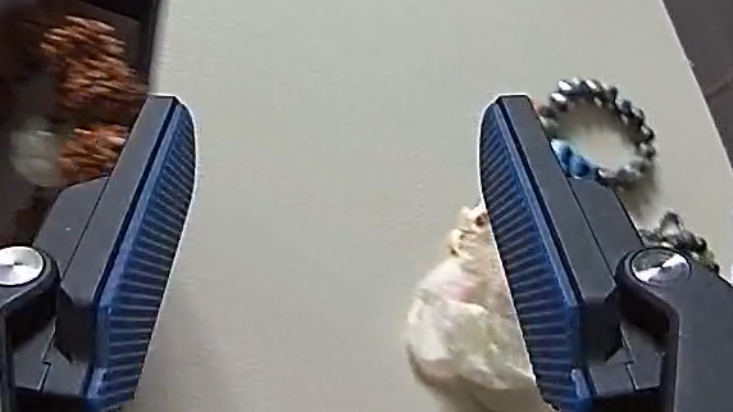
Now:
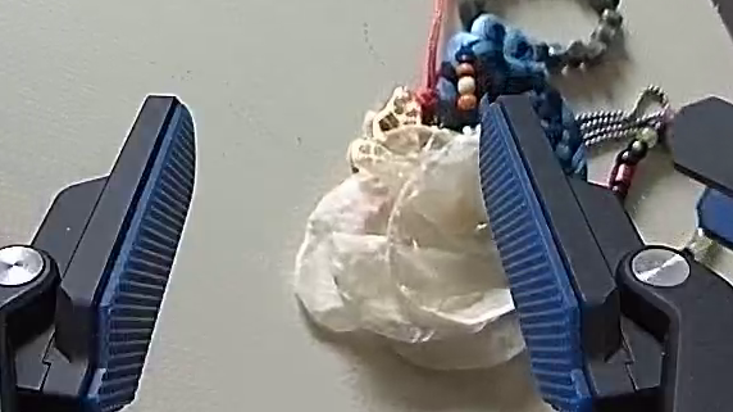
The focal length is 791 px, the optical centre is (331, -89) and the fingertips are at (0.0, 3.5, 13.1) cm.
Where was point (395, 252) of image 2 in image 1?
[490, 319]
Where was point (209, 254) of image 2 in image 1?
[326, 307]
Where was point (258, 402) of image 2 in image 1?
out of view
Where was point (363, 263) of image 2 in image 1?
[465, 325]
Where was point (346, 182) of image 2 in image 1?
[448, 262]
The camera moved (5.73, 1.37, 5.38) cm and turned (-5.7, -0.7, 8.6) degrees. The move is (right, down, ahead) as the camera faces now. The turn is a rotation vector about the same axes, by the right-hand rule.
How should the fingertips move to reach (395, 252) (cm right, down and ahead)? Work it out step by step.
In image 1: (490, 319)
Lens distortion: too large to triangulate
Depth by eye: about 19.5 cm
Right of the camera: about 1.7 cm
Down from the camera: about 9.0 cm
From the fingertips = (right, down, depth) - fingertips = (1.7, 9.0, 19.5) - (0.0, 3.5, 13.1) = (1.7, 5.5, 6.4) cm
Would closing now pinch that exact spot? no
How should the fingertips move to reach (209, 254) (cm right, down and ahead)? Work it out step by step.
In image 1: (326, 307)
Lens distortion: too large to triangulate
Depth by eye: about 19.0 cm
Right of the camera: about -3.2 cm
Down from the camera: about 8.9 cm
From the fingertips = (right, down, depth) - fingertips = (-3.2, 8.9, 19.0) - (0.0, 3.5, 13.1) = (-3.2, 5.4, 5.9) cm
Would closing now pinch that exact spot? no
